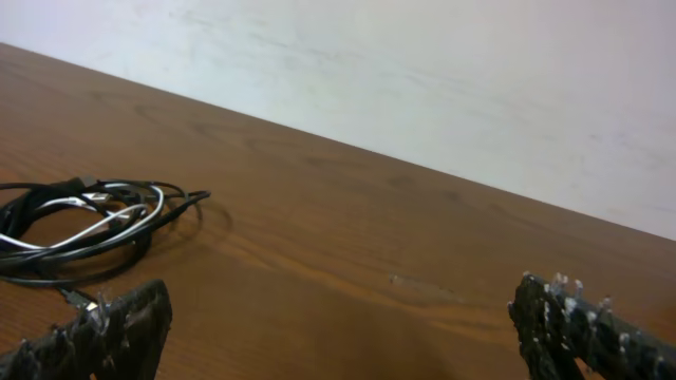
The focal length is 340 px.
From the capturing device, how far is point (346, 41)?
1.804 ft

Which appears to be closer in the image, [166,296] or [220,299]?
[166,296]

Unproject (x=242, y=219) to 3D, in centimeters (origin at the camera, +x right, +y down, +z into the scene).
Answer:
(-10.4, 3.5, 38.5)

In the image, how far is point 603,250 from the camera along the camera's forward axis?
48.9cm

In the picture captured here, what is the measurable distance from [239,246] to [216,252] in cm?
2.4

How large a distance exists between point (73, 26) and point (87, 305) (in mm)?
645

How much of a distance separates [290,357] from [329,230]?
164 millimetres

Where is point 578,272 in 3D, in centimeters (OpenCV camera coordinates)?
(30.8, 10.7, 43.0)

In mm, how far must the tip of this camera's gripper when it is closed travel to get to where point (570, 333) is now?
55

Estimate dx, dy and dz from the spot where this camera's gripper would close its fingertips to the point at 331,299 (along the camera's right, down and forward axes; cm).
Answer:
(-0.3, 6.7, 22.0)

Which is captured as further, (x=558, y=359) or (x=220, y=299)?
(x=220, y=299)

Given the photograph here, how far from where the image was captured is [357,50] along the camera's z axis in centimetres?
55.2

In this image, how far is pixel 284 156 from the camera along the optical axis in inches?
21.02

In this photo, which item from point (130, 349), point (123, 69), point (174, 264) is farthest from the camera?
point (123, 69)

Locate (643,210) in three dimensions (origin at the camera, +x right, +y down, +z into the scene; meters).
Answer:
(0.514, 0.037, 0.565)

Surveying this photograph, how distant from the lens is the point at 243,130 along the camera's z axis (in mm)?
586

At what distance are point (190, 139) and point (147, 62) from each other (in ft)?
0.831

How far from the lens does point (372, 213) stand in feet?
1.474

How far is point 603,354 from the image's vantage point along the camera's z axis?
6.4 centimetres

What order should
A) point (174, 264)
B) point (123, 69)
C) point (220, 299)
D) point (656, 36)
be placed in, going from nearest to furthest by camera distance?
point (220, 299) < point (174, 264) < point (656, 36) < point (123, 69)

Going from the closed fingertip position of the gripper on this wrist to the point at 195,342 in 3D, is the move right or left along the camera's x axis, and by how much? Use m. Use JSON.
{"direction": "left", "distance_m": 0.103}

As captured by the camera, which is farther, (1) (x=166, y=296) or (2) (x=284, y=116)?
(2) (x=284, y=116)

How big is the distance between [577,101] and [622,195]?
18.7 cm

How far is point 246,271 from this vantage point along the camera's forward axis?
0.322 m

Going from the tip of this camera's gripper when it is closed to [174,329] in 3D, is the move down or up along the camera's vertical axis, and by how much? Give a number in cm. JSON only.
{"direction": "down", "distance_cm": 7.3}

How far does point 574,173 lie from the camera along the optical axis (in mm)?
562

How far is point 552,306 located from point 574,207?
62.6 cm
